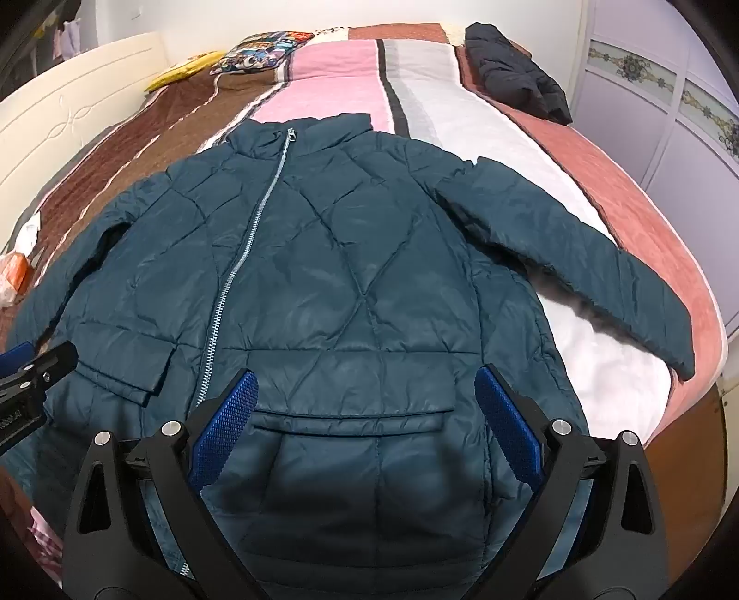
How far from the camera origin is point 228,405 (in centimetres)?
8.0

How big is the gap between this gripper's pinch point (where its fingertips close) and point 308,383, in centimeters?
5.4

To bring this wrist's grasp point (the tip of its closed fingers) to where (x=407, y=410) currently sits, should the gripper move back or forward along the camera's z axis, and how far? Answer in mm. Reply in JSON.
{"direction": "forward", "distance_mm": 29}

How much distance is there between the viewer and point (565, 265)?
215 mm

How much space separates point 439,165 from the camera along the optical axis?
32.2cm

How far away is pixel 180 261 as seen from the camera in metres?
0.222

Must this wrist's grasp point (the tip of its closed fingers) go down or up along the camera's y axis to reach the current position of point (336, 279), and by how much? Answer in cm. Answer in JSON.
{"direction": "up", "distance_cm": 4.8}

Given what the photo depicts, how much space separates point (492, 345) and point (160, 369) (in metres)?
0.240

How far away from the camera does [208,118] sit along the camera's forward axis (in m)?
0.572

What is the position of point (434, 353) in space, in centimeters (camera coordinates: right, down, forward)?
(4.5, 3.9, 18.1)

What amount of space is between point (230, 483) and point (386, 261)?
199mm

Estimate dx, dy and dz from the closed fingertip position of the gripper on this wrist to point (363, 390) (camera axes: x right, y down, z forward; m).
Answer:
(-0.003, 0.021, 0.035)

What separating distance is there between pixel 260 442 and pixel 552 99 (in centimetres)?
108.6

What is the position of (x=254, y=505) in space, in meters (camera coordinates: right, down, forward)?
(-0.065, 0.122, 0.121)

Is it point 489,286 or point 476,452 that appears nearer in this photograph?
point 476,452

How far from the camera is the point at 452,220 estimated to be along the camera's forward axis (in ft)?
0.880

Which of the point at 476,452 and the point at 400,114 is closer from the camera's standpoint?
the point at 476,452

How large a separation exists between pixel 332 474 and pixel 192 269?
0.663ft

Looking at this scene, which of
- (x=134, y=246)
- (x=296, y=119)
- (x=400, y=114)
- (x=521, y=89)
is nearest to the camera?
(x=134, y=246)

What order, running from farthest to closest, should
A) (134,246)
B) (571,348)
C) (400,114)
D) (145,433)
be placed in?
1. (400,114)
2. (134,246)
3. (571,348)
4. (145,433)

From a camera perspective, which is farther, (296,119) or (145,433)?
(296,119)

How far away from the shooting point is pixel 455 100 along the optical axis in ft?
2.033

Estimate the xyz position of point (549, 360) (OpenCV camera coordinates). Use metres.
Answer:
(0.138, 0.049, 0.177)

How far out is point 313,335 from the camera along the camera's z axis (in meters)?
0.186

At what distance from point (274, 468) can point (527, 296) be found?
226mm

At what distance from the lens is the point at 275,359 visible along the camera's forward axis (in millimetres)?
173

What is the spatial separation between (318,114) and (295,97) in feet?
0.736
